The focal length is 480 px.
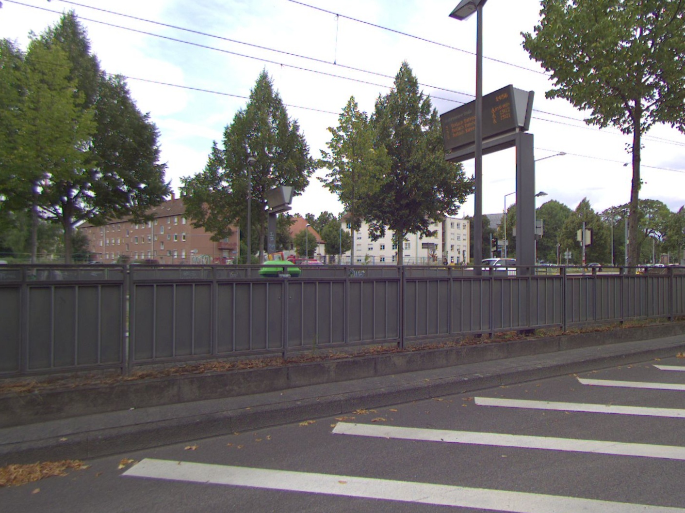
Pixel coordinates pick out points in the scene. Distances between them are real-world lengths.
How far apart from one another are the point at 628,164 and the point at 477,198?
13.5 ft

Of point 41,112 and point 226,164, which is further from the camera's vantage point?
point 226,164

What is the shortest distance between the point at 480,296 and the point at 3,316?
497cm

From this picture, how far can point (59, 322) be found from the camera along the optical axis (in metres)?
4.13

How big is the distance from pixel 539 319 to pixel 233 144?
890 inches

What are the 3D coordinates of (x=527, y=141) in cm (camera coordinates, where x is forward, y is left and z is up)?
(678, -272, 163)

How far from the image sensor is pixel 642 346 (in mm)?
6583

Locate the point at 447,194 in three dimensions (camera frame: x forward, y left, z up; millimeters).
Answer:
(35173, -7878, 4496)

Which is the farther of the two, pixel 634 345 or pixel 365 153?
pixel 365 153

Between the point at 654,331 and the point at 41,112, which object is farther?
the point at 41,112

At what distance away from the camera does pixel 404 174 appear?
3172cm

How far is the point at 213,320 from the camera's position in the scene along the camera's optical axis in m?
4.67

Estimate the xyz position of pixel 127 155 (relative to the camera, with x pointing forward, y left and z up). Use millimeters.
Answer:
(24553, 10524, 4778)

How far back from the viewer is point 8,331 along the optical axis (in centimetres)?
396

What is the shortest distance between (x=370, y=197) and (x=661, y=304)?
29.8 m

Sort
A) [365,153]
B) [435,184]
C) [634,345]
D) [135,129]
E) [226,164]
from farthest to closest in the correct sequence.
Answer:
[435,184], [226,164], [135,129], [365,153], [634,345]

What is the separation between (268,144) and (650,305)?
72.3 feet

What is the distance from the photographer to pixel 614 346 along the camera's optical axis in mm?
6584

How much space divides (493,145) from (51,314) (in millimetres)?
5972

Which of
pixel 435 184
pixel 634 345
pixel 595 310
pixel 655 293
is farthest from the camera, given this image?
pixel 435 184

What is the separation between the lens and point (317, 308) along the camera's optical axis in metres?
5.11

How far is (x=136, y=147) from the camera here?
953 inches

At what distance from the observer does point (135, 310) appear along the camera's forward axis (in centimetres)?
437
